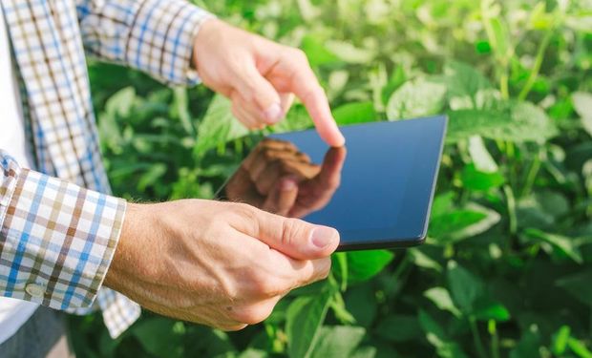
Distance of the green leaf located at (502, 123) from the lens? A rough figure will do. Write numbers in words.
=> One hundred four centimetres
What is the distance between the camera and the surface at (255, 91)? A rough figure will do. Write numbers in words.
=> One hundred one centimetres
Relative to the camera, is the surface at (176, 68) farther off than the surface at (246, 235)?
=> Yep
